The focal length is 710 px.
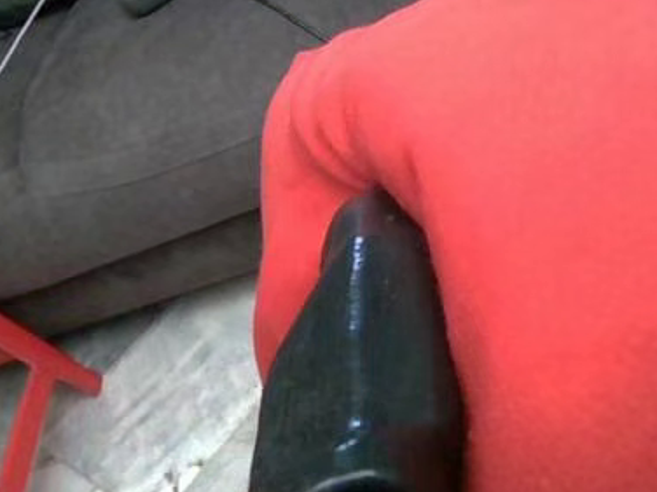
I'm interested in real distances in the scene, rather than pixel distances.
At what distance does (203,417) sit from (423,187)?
965 millimetres

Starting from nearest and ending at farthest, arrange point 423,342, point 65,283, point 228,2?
1. point 423,342
2. point 228,2
3. point 65,283

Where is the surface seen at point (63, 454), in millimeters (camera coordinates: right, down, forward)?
(-381, 300, 1030)

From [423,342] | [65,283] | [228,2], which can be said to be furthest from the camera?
[65,283]

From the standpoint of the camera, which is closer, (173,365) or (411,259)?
(411,259)

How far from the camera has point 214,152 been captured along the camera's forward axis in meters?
0.841

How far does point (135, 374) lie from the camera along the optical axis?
107.4 centimetres

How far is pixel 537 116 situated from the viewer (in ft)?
0.197

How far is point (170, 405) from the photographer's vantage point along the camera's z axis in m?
1.016

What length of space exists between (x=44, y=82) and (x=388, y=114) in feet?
3.108

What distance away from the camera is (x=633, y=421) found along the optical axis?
2.64 inches

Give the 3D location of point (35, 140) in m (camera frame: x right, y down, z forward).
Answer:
(-0.359, -0.131, 0.876)

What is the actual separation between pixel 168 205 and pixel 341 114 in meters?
0.826

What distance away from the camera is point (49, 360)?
39.99 inches

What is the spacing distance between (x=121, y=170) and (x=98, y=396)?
1.309ft

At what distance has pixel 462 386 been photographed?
62mm

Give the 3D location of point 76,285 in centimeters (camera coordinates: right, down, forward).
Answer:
(-35.7, 5.5, 100.9)

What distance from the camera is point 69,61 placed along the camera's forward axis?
3.003 ft

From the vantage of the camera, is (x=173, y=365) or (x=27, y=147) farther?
(x=173, y=365)

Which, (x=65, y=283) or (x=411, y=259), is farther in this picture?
(x=65, y=283)

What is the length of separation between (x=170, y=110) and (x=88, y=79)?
5.12 inches

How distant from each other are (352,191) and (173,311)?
1071mm

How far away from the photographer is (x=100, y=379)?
3.564 feet
